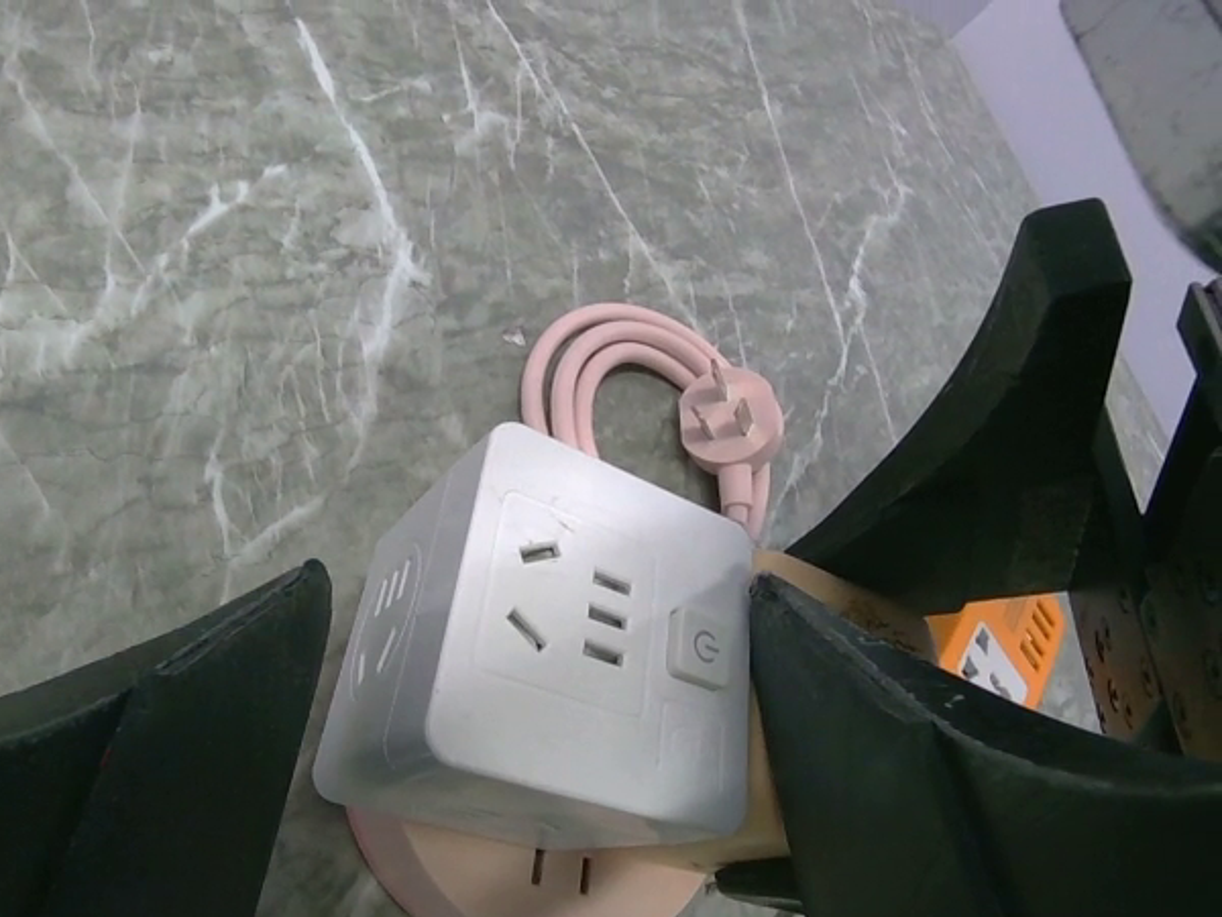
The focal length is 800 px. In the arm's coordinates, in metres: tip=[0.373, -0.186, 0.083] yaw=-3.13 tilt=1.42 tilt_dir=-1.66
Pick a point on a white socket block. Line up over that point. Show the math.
White socket block: at (544, 687)
Going straight down, the gripper lands at: (535, 589)
Offset right in the picture ≈ -0.007 m
Offset up in the picture ≈ -0.024 m
Picture right, in the arm's axes = (cos(yaw), sin(yaw)) = (cos(-3.13), sin(-3.13)) = (-1.000, -0.012)
Picture up, in the arm's axes = (-sin(yaw), cos(yaw)) = (0.012, -1.000)
Move = offset right · picture right + offset up · picture up = -0.007 · (-1.000, -0.012) + (-0.024) · (0.012, -1.000) = (0.007, 0.024) m
New position = tip + move = (0.373, -0.186) + (0.007, 0.024) = (0.380, -0.162) m
Length of the move = √(0.007² + 0.024²) = 0.025 m
Lined up before moving (within 0.02 m)? 0.025 ≥ 0.02, so no
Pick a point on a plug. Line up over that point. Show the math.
Plug: at (730, 416)
Going straight down, the gripper lands at: (535, 589)
Offset right in the picture ≈ 0.102 m
Offset up in the picture ≈ 0.104 m
Picture right, in the arm's axes = (cos(yaw), sin(yaw)) = (cos(-3.13), sin(-3.13)) = (-1.000, -0.012)
Picture up, in the arm's axes = (-sin(yaw), cos(yaw)) = (0.012, -1.000)
Move = offset right · picture right + offset up · picture up = 0.102 · (-1.000, -0.012) + 0.104 · (0.012, -1.000) = (-0.101, -0.105) m
New position = tip + move = (0.373, -0.186) + (-0.101, -0.105) = (0.272, -0.291) m
Length of the move = √((-0.101)² + (-0.105)²) = 0.146 m
Lined up before moving (within 0.02 m)? 0.146 ≥ 0.02, so no
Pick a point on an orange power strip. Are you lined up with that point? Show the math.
Orange power strip: at (1003, 642)
Going straight down, the gripper lands at: (535, 589)
Offset right in the picture ≈ 0.236 m
Offset up in the picture ≈ 0.045 m (as if seen from straight overhead; perspective puts the point's pixel below the landing spot)
Picture right, in the arm's axes = (cos(yaw), sin(yaw)) = (cos(-3.13), sin(-3.13)) = (-1.000, -0.012)
Picture up, in the arm's axes = (-sin(yaw), cos(yaw)) = (0.012, -1.000)
Move = offset right · picture right + offset up · picture up = 0.236 · (-1.000, -0.012) + 0.045 · (0.012, -1.000) = (-0.235, -0.048) m
New position = tip + move = (0.373, -0.186) + (-0.235, -0.048) = (0.138, -0.234) m
Length of the move = √((-0.235)² + (-0.048)²) = 0.240 m
Lined up (within 0.02 m)? 0.240 ≥ 0.02, so no
